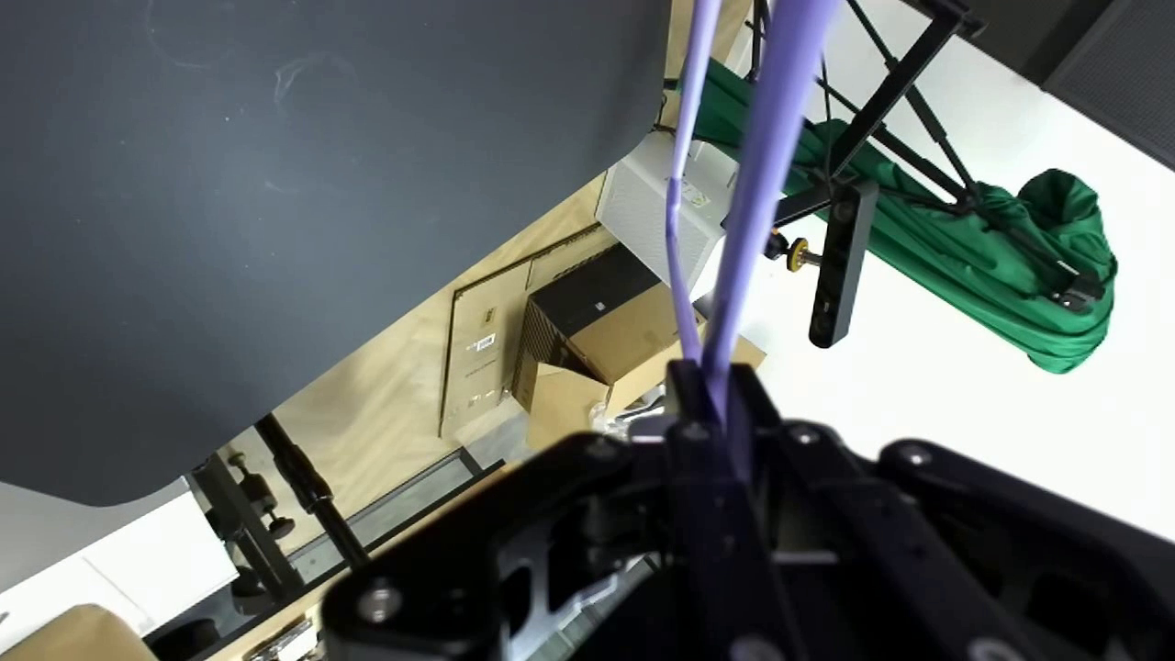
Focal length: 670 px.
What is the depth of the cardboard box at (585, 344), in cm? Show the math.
Physical size ≈ 55.8 cm
Edges: (549, 284), (624, 409)
Size in pixels = √((624 − 549)² + (409 − 284)²) = 146 px
Distance = focal length × physical size / size in pixels = 670 × 55.8 / 146 = 256.1 cm
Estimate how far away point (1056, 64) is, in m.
1.639
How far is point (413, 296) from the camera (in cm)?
69.9
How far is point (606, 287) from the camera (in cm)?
263.7
